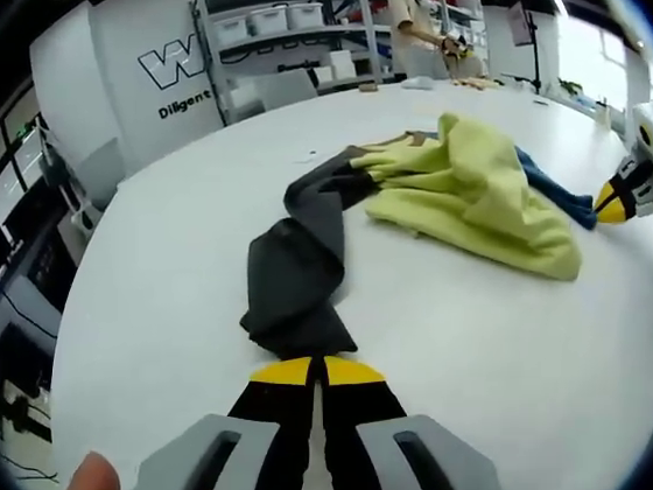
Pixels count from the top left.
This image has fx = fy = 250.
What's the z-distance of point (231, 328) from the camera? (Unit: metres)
0.166
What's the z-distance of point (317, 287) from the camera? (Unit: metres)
0.159
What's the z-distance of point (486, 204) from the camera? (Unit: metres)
0.156
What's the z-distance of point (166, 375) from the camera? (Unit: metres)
0.139
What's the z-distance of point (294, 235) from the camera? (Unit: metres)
0.190
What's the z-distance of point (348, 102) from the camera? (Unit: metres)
0.704
